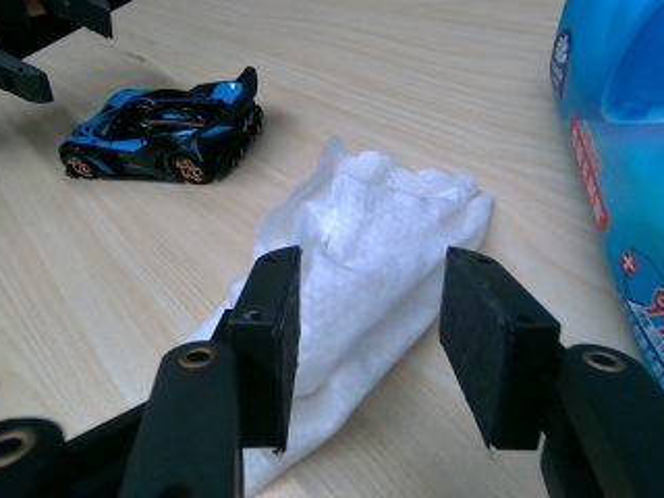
Give me the depth of the crumpled white wet wipe @ <376, 270>. Give it in inches. Roughly is fine. Answer in JSON.
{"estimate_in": 6}
what depth is pixel <428, 177> at
Give it in inches. Roughly is fine. Answer in JSON.
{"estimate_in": 8}
What's the 3D distance pixel <274, 42> to the crumpled white wet wipe @ <376, 270> (inches)? Roughly is fine. Answer in JSON.
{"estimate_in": 11}
depth from camera for pixel <274, 42>
Give it in inches. Roughly is fine. Answer in JSON.
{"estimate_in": 14}
what is distance of pixel <662, 152> to the camera
Give it in inches. Roughly is fine. Answer in JSON.
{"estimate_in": 5}
Pixel <84, 137> — depth (inches)? Roughly is fine. Answer in JSON.
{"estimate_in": 11}
Is pixel <360, 36> nearer to the camera than pixel <594, 384>, or the other way round? Answer in JSON.
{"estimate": "pixel <594, 384>"}
Give me the depth of pixel <370, 372>. Give it in inches. Roughly is fine. Answer in JSON.
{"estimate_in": 6}
